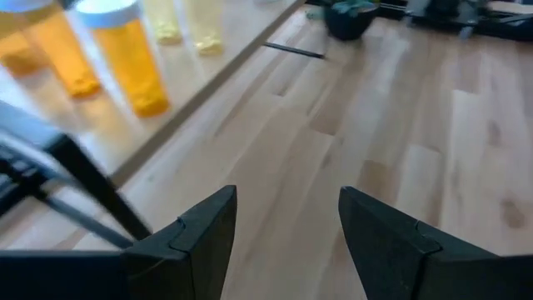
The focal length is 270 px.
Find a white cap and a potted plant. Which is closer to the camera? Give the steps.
White cap: pixel (104, 13), depth: about 12.9 cm
Potted plant: pixel (351, 15), depth: about 44.4 cm
Depths: 12.9 < 44.4
Closer: white cap
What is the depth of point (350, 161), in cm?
32.3
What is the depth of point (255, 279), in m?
0.240
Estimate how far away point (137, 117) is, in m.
0.162
